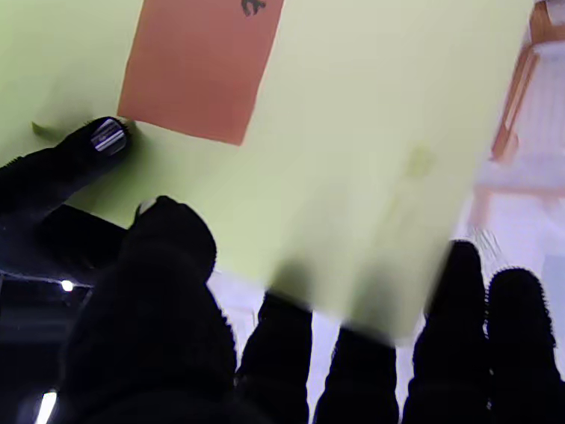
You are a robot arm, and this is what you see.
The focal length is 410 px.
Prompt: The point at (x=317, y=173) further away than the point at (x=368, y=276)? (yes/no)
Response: yes

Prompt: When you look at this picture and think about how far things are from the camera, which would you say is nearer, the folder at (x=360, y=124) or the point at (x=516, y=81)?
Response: the folder at (x=360, y=124)

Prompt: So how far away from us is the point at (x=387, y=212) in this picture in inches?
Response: roughly 5.1 inches

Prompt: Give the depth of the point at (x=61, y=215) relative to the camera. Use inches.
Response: roughly 9.3 inches

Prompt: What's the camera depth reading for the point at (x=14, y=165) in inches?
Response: roughly 8.7 inches

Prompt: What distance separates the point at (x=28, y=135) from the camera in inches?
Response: roughly 10.2 inches

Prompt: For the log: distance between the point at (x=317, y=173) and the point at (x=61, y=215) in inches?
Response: roughly 6.1 inches

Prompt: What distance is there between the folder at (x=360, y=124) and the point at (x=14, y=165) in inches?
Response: roughly 6.9 inches

